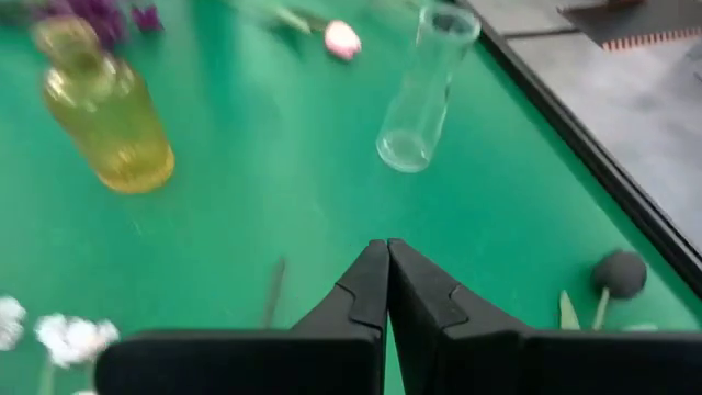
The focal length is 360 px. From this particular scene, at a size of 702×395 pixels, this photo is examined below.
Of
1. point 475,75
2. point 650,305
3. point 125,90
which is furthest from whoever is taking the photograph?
point 475,75

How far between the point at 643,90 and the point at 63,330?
272.7 cm

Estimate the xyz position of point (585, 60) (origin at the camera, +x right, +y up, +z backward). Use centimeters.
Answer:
(143.7, 83.4, -215.2)

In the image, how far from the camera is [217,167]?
0.332 meters

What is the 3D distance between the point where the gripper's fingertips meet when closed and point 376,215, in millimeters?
215

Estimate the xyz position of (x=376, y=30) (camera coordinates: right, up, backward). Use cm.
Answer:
(3.7, 23.6, -49.9)

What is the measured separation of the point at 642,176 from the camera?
1.637 m

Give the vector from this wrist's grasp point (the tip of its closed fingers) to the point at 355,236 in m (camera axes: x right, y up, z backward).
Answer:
(-0.006, -0.016, -0.199)

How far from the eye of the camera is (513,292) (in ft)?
0.972

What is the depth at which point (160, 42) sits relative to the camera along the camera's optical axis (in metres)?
0.429

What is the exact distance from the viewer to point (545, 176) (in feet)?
1.237

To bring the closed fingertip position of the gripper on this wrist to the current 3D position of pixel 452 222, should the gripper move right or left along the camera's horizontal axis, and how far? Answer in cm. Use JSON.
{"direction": "right", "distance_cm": 8.4}

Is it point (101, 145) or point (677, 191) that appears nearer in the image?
point (101, 145)

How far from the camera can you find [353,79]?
1.414 ft

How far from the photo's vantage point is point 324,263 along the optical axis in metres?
0.291

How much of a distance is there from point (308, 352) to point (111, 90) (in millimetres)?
276

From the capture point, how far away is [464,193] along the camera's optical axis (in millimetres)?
350

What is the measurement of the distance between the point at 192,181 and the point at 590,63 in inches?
101.63

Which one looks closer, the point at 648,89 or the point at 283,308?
the point at 283,308

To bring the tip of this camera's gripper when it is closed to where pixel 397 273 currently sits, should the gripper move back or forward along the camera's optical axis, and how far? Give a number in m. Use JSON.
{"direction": "back", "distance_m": 0.025}

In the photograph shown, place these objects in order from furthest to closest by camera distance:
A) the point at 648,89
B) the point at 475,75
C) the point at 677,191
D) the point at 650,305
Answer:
1. the point at 648,89
2. the point at 677,191
3. the point at 475,75
4. the point at 650,305

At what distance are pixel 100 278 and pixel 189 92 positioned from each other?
214mm

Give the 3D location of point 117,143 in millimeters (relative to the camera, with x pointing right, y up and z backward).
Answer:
(-174, 40, -263)

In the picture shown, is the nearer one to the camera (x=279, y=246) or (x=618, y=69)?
(x=279, y=246)

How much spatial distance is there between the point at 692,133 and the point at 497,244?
7.565 feet

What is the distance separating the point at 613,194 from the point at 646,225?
0.041m

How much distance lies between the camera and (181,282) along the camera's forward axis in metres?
0.267
